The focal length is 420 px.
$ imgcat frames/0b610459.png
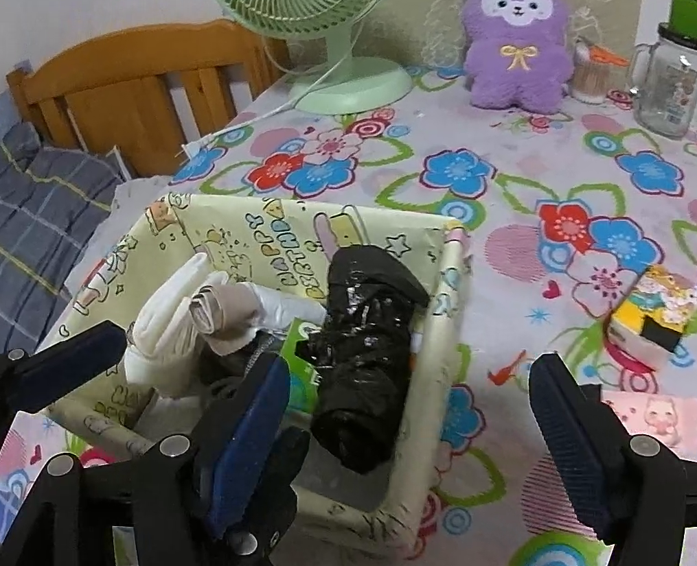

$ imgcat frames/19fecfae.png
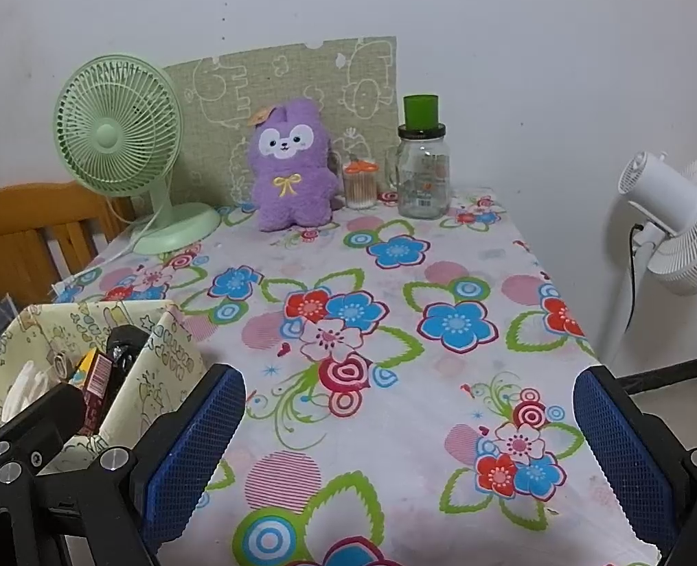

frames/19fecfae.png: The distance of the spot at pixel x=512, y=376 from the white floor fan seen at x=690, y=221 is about 52.6 centimetres.
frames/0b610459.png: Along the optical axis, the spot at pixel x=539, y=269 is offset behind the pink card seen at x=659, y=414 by 10.3 centimetres.
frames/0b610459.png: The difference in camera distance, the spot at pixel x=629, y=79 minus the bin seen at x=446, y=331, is 28.2 centimetres.
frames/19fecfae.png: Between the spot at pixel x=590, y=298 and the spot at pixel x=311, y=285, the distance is 70.9 centimetres.
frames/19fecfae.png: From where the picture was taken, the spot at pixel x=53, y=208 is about 77.7 centimetres away.
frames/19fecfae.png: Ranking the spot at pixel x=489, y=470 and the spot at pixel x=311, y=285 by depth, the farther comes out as the spot at pixel x=311, y=285.
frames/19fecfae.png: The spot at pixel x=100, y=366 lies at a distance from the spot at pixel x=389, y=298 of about 31.3 centimetres.
